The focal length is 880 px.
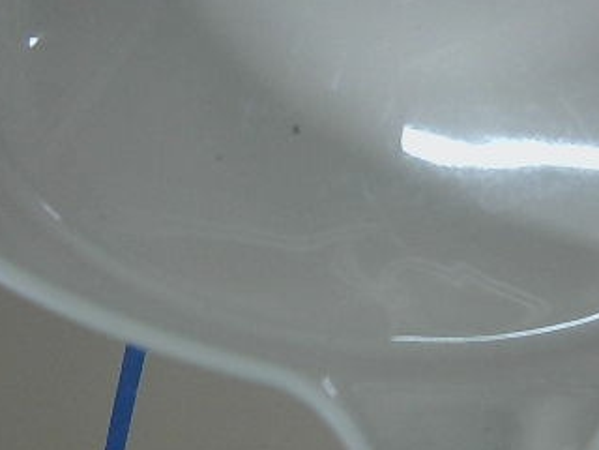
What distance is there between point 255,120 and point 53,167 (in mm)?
50

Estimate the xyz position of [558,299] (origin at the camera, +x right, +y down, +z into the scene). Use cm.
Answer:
(6.1, 1.7, 20.2)

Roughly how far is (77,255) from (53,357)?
9.76 inches

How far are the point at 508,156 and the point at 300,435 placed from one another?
259 mm

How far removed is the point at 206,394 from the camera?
433 mm

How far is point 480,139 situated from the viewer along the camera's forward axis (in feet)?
0.736

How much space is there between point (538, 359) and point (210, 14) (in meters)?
0.115

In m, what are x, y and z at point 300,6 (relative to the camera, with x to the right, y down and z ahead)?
(0.000, -0.055, 0.223)

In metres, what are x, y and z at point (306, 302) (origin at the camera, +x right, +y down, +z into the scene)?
(0.002, 0.018, 0.203)

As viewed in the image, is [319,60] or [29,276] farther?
[319,60]

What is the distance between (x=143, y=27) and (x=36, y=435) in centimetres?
28.6

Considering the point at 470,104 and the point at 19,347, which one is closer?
the point at 470,104

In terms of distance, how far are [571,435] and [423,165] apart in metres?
0.116

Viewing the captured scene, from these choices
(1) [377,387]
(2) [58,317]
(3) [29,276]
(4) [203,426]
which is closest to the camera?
(1) [377,387]

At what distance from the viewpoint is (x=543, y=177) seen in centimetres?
22.0

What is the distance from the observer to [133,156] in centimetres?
20.7

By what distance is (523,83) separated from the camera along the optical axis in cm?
22.5

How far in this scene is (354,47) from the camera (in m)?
0.225

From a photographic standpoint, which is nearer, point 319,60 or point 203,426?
point 319,60

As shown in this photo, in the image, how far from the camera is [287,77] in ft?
0.731

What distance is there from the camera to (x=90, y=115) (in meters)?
0.206

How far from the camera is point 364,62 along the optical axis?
22.5cm

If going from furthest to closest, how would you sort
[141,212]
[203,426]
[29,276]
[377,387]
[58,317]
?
[203,426] > [58,317] > [141,212] > [29,276] > [377,387]
